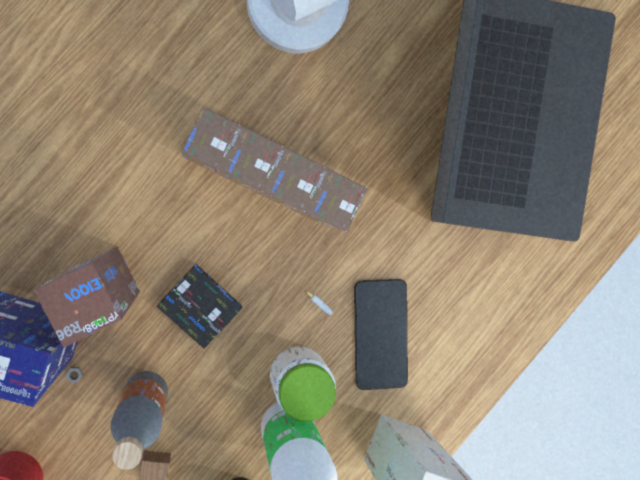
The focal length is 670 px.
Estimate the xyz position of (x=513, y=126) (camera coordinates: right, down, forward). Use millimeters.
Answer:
(280, -165, 986)

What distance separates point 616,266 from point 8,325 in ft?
5.075

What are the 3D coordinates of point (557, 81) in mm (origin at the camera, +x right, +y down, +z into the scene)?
(345, -231, 992)

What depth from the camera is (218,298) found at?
0.916m

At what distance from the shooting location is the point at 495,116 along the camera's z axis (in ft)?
3.214

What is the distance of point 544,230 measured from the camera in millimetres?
1006

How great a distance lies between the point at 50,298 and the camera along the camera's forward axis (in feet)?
2.323

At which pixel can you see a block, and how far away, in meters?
(155, 465), 0.910 meters

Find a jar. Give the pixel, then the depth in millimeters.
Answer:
(302, 383), 872 millimeters

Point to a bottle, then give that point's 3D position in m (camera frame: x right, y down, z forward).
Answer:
[138, 417], at (-0.211, 0.206, 0.775)

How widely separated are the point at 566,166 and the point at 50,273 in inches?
29.63

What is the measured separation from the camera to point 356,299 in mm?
970

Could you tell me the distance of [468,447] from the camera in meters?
1.773

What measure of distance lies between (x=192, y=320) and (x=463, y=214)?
415 mm

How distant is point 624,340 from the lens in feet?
5.982

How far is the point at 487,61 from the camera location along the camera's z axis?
0.972 meters

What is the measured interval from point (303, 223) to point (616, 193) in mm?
480

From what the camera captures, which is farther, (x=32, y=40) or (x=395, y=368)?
(x=395, y=368)

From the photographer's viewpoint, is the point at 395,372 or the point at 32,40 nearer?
the point at 32,40
